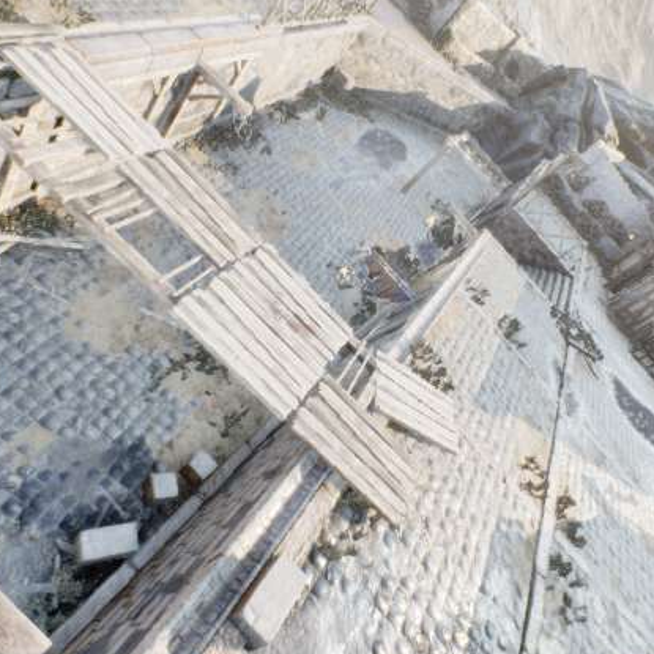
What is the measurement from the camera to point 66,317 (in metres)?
9.58

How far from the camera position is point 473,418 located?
9.72 meters

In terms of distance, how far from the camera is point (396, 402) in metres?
8.19

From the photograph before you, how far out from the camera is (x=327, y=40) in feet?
61.3

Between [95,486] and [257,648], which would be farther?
[95,486]

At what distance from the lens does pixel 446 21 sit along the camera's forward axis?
2750 cm

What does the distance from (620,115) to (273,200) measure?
31.5 metres

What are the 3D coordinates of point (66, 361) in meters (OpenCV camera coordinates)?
(-4.44, 0.58, 9.14)

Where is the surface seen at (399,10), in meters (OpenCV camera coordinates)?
(4.10, -17.61, 27.31)

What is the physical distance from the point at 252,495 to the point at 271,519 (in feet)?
5.02

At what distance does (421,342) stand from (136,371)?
17.7ft

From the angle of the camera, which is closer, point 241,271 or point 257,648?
point 257,648

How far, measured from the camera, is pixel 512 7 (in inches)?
1439

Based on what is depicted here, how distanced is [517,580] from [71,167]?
11.5 metres

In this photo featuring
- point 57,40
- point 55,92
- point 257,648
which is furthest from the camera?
point 57,40

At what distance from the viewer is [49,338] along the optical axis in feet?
30.1

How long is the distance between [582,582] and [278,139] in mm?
15768

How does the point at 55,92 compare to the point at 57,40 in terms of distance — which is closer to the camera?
the point at 55,92

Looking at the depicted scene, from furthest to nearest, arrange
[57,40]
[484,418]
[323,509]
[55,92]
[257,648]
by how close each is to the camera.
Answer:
[484,418], [57,40], [55,92], [323,509], [257,648]

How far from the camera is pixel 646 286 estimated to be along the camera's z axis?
19074mm

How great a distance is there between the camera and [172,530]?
824 centimetres

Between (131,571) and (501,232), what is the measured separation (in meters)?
18.0

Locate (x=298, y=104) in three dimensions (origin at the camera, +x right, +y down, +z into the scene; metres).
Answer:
(-1.08, -9.09, 20.52)
